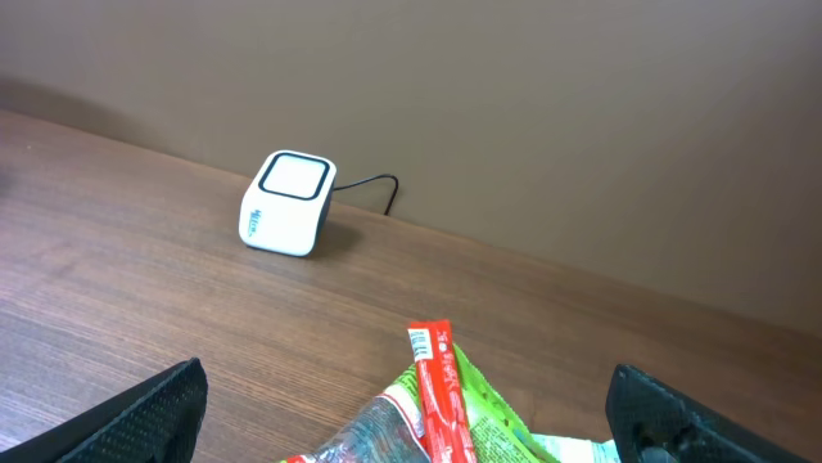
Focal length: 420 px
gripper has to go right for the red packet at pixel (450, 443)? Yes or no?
yes
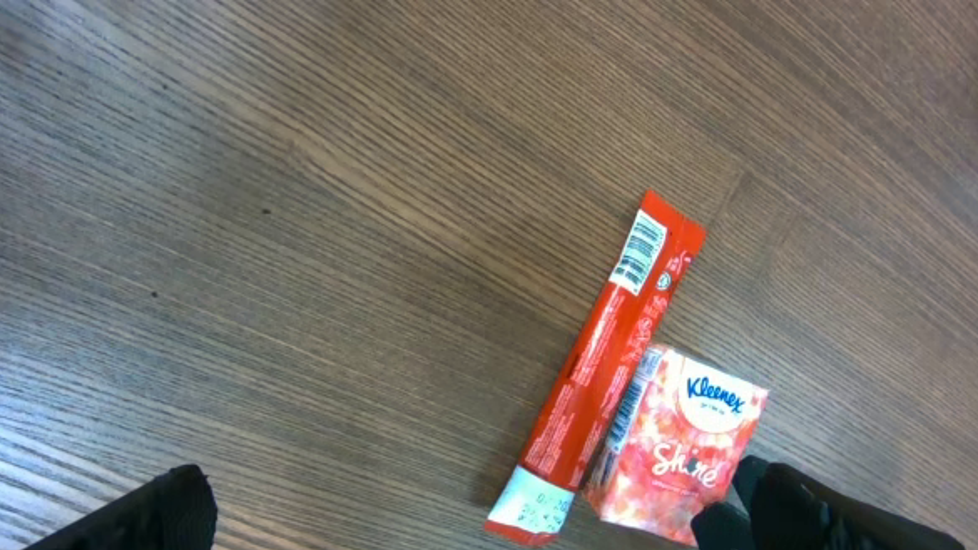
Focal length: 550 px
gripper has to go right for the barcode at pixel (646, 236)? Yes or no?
yes
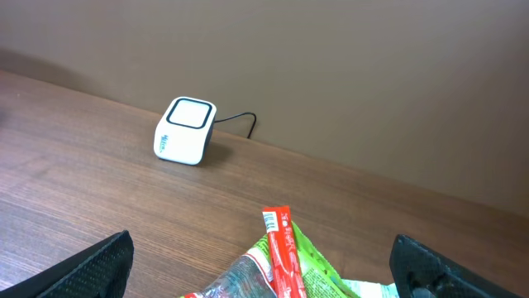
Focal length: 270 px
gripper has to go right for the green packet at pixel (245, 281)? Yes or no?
no
